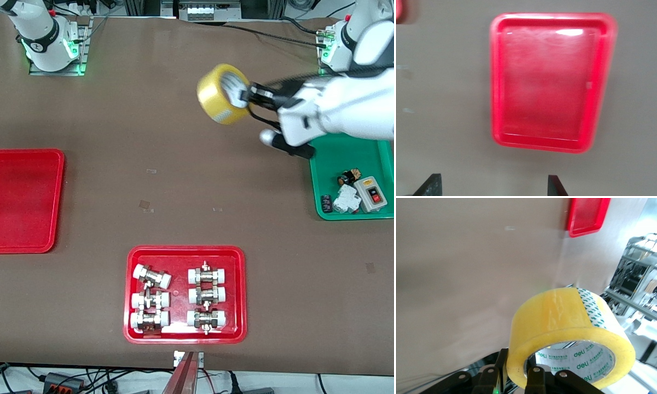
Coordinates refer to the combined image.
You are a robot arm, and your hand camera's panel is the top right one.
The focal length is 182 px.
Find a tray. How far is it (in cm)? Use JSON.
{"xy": [551, 81], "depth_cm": 45.8}
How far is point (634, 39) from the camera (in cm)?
39.6
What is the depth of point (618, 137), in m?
0.478
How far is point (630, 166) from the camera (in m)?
0.500
